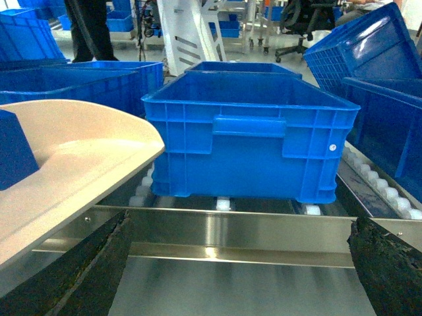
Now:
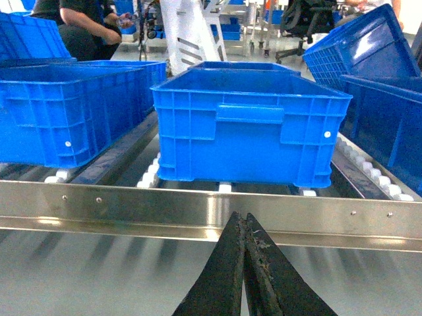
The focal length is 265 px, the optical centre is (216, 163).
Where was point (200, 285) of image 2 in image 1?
on the gripper
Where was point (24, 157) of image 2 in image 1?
hidden
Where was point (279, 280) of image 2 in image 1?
on the gripper
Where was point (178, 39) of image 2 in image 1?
[175, 37]
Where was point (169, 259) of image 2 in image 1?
[166, 270]
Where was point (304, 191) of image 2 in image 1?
[308, 207]
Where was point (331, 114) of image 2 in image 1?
[338, 126]
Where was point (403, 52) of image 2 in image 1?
[408, 53]
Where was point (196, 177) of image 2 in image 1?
[193, 192]
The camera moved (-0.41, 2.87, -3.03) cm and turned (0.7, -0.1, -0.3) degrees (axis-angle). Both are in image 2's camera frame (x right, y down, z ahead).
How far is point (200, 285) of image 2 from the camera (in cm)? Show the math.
Match in image 1: it moves with the camera, so can't triangulate
Depth by eye ≈ 6.2 cm
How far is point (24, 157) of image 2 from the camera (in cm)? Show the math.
Match in image 1: hidden, so can't triangulate
Depth by eye ≈ 50.5 cm
